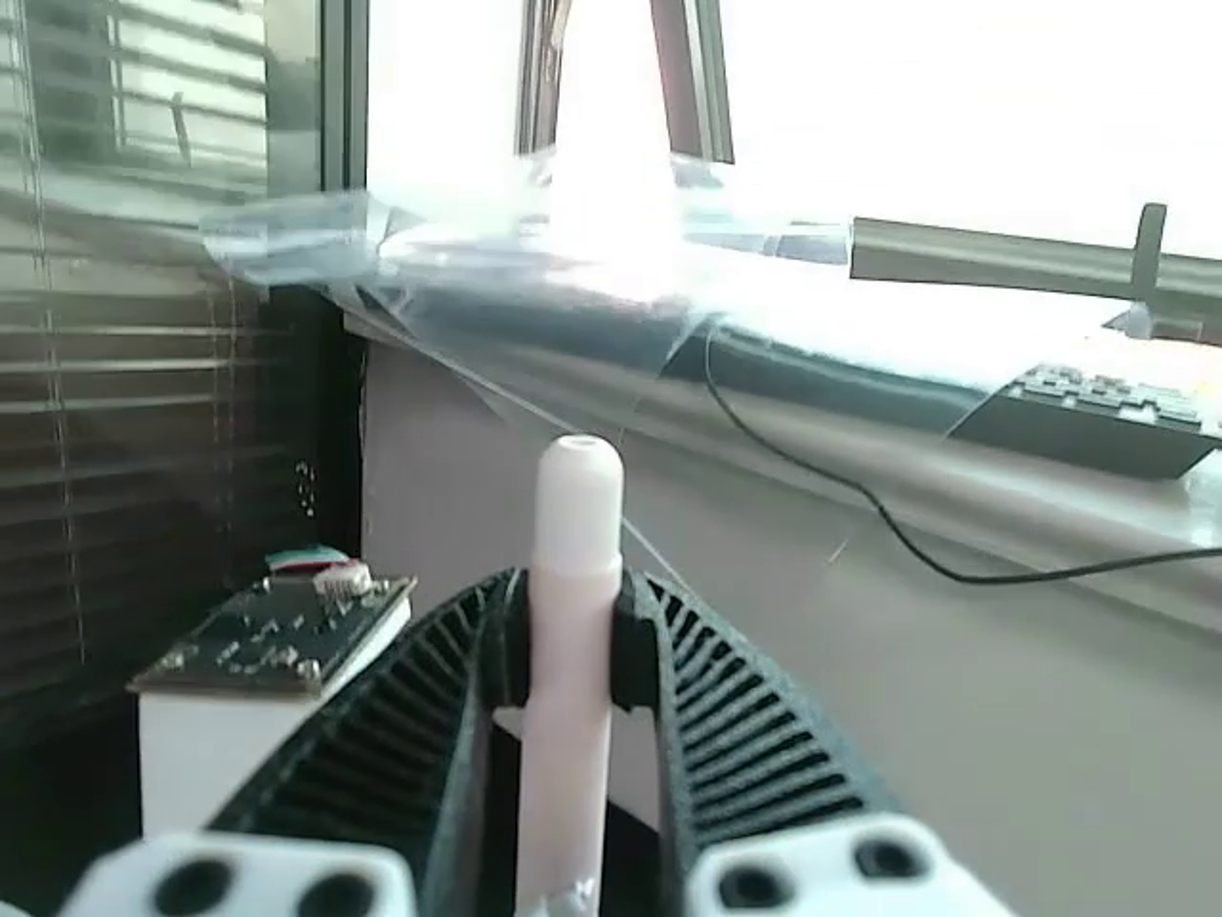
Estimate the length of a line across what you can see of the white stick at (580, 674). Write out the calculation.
True span ≈ 1.1 cm
Edge pixels: (532, 673), (609, 676)
Span in pixels = √((609 − 532)² + (676 − 673)²) = 77 px
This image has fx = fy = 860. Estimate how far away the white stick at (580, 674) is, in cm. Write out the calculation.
Distance = focal length × true span ÷ span in pixels = 860 × 1.1 ÷ 77 = 12.3 cm
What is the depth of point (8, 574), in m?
0.52
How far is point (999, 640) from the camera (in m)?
0.36
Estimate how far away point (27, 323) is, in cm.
50.0
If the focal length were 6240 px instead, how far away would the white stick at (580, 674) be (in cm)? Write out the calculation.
Distance = focal length × true span ÷ span in pixels = 6240 × 1.1 ÷ 77 = 89.1 cm
